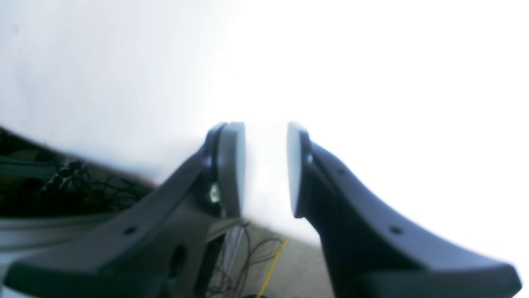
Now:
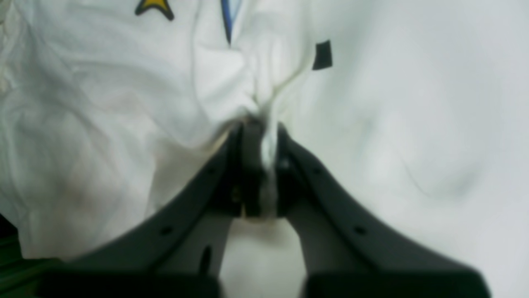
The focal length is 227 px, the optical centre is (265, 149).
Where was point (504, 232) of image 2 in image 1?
out of view
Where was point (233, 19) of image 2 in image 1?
out of view
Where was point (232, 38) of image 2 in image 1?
out of view
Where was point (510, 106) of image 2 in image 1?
out of view
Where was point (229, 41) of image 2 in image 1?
out of view
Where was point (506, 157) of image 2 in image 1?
out of view
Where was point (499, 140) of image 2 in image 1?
out of view
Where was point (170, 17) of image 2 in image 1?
out of view
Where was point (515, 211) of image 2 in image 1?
out of view
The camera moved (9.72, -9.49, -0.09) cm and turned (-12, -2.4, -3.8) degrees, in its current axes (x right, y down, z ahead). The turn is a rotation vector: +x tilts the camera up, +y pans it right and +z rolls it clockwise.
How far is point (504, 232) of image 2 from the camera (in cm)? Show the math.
In image 1: out of view, so can't triangulate
Depth: about 13.6 cm
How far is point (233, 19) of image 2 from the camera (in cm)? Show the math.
In image 1: out of view, so can't triangulate
Depth: about 12.7 cm
